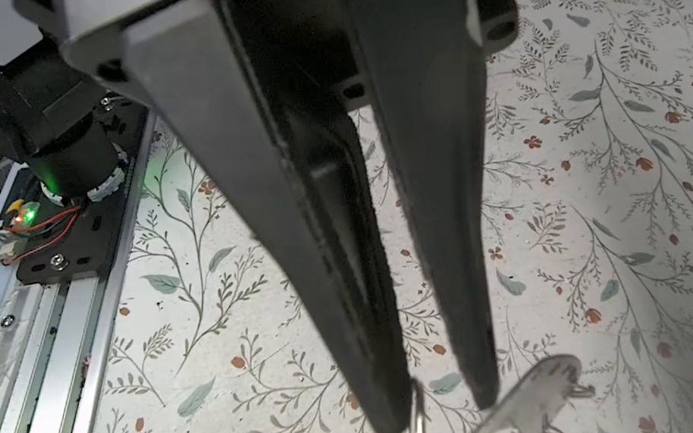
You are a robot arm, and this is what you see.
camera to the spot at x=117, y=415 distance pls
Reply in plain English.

It's 15.4 inches away.

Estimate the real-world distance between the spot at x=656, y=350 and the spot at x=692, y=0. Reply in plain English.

They're about 18.5 inches apart.

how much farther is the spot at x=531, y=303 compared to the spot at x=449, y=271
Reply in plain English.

My estimate is 11.9 inches.

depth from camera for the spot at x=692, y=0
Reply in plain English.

About 22.7 inches.

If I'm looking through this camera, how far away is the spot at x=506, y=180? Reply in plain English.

Looks like 18.0 inches.

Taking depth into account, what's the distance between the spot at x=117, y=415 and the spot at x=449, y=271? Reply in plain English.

Estimated: 14.5 inches.

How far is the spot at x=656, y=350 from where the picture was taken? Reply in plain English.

About 13.9 inches from the camera.

